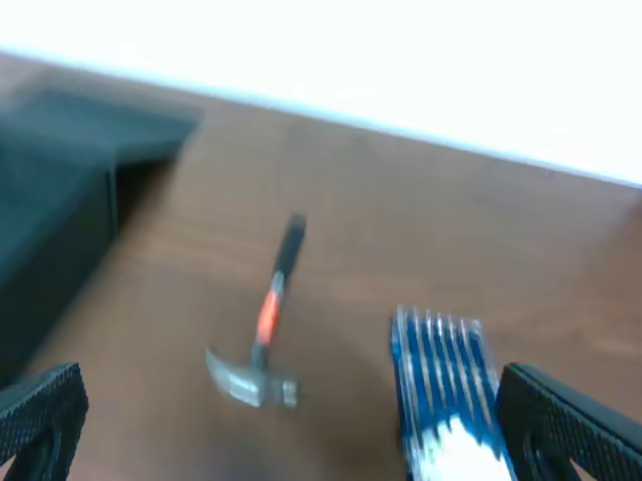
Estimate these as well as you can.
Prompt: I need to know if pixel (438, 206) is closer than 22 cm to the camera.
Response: no

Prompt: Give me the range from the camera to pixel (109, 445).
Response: 22.8 cm

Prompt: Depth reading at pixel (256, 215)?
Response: 40.4 cm

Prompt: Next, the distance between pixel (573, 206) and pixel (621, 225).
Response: 6.2 cm

